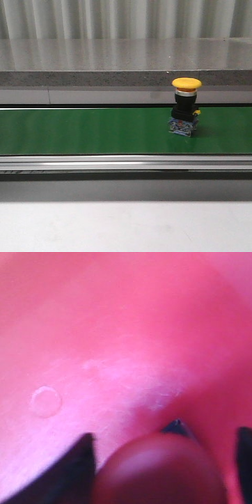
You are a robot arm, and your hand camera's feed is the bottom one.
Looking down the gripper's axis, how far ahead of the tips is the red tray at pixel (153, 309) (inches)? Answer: roughly 3.0 inches
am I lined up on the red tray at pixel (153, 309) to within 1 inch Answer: no
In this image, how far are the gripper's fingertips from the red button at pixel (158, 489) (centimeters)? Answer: roughly 2.6 centimeters
